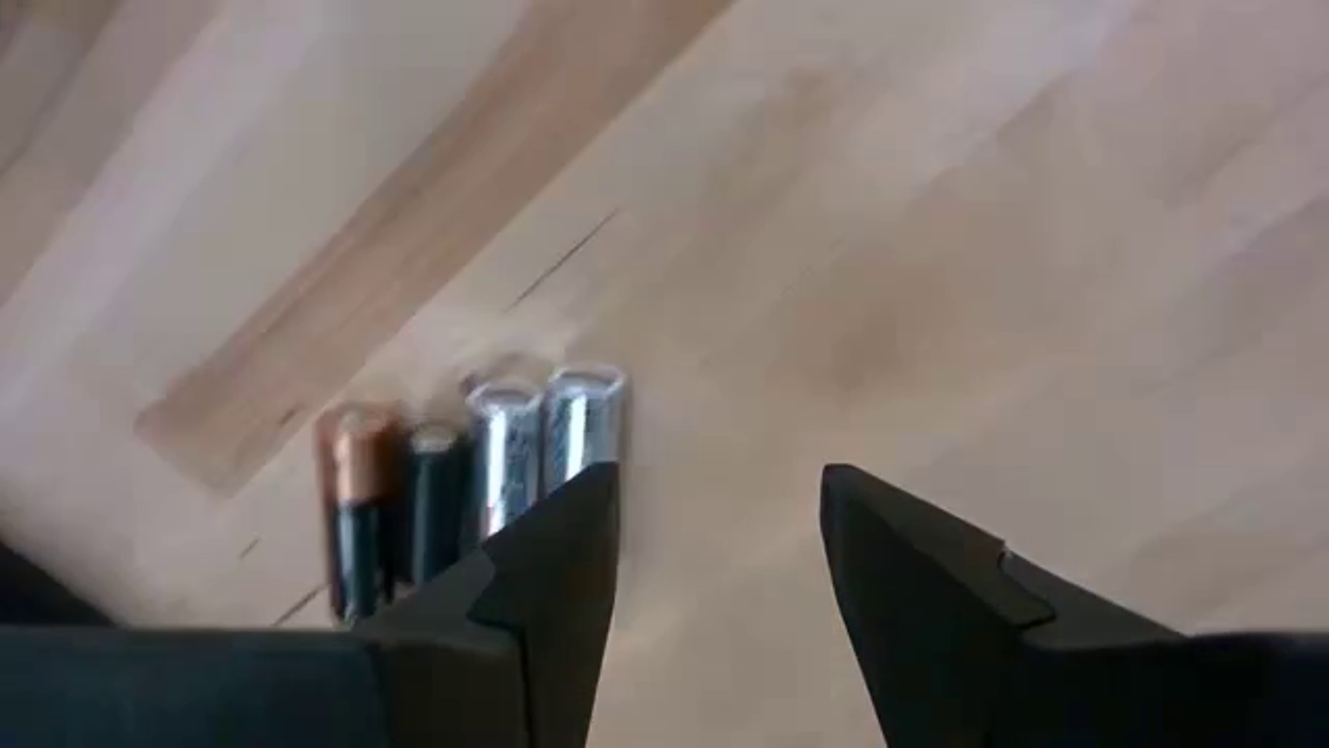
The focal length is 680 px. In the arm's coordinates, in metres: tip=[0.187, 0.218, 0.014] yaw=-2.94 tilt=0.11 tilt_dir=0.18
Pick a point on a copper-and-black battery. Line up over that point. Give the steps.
Copper-and-black battery: pixel (358, 435)
Spot straight below the gripper: (734, 433)
Offset right in the picture ≈ -0.070 m
Offset up in the picture ≈ 0.002 m
Picture right, in the arm's axes = (cos(yaw), sin(yaw)) = (cos(-2.94), sin(-2.94)) = (-0.980, -0.200)
Picture up, in the arm's axes = (-sin(yaw), cos(yaw)) = (0.200, -0.980)
Move = offset right * picture right + offset up * picture up = -0.070 * (-0.980, -0.200) + 0.002 * (0.200, -0.980) = (0.069, 0.012) m
Target = tip + move = (0.187, 0.218) + (0.069, 0.012) = (0.256, 0.230) m
Length of the move = sqrt(0.069^2 + 0.012^2) = 0.070 m
Lined up to begin with (within 0.02 m)? 0.070 >= 0.02, so no
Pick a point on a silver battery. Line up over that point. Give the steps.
Silver battery: pixel (588, 387)
Spot straight below the gripper: (734, 433)
Offset right in the picture ≈ -0.027 m
Offset up in the picture ≈ 0.011 m
Picture right, in the arm's axes = (cos(yaw), sin(yaw)) = (cos(-2.94), sin(-2.94)) = (-0.980, -0.200)
Picture up, in the arm's axes = (-sin(yaw), cos(yaw)) = (0.200, -0.980)
Move = offset right * picture right + offset up * picture up = -0.027 * (-0.980, -0.200) + 0.011 * (0.200, -0.980) = (0.029, -0.005) m
Target = tip + move = (0.187, 0.218) + (0.029, -0.005) = (0.216, 0.213) m
Length of the move = sqrt(0.029^2 + (-0.005)^2) = 0.029 m
Lined up to begin with (within 0.02 m)? 0.029 >= 0.02, so no
